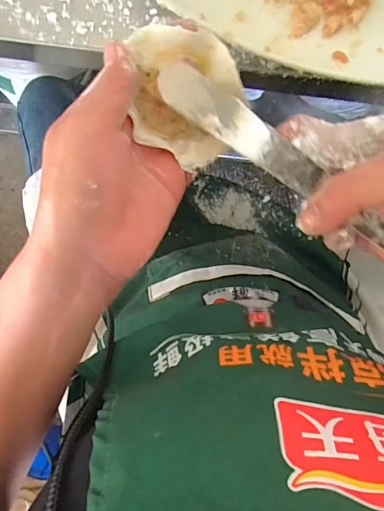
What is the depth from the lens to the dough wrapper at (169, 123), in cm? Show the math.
Opposite edges: (186, 28), (187, 172)
Real size across the view ~ 8.0 cm
Size in the image = sqrt((187 - 186)**2 + (172 - 28)**2) = 144 px
Focal length ~ 410 px
Depth = focal length * real size / size in the image = 410 * 8.0 / 144 = 22.8 cm
